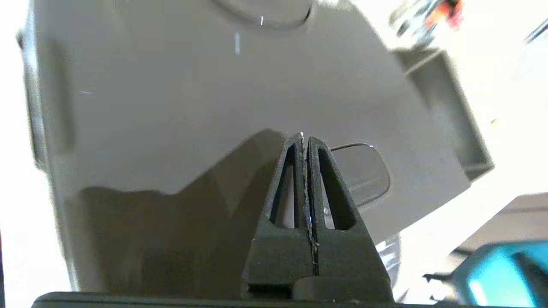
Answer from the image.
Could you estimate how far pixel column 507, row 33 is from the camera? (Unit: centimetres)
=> Approximately 84.5 cm.
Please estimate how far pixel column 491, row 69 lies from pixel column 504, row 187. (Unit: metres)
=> I'd say 0.398 m.
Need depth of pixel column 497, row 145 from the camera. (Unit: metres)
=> The depth is 0.812 m.
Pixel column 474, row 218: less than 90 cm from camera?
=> Yep.
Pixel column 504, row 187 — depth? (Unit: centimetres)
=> The depth is 76.1 cm.
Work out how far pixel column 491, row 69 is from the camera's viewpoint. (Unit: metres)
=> I'd say 0.898 m.
